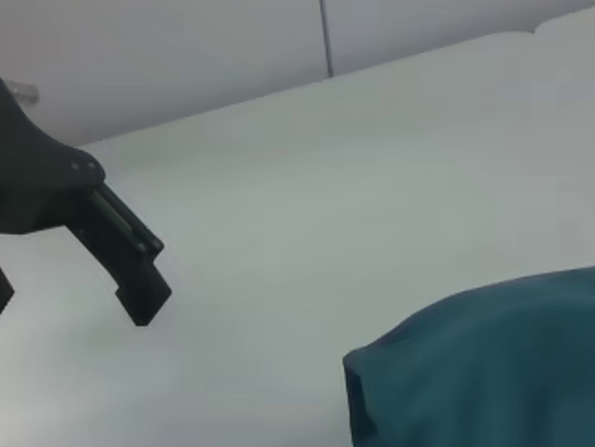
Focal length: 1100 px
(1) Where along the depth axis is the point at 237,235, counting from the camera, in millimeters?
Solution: 666mm
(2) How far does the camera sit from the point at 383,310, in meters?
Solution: 0.567m
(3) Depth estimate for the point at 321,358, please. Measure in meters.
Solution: 0.538m
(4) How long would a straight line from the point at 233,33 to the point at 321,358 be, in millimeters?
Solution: 357mm
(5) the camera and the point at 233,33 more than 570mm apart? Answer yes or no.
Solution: yes
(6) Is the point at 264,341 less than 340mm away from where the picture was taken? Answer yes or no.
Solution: no
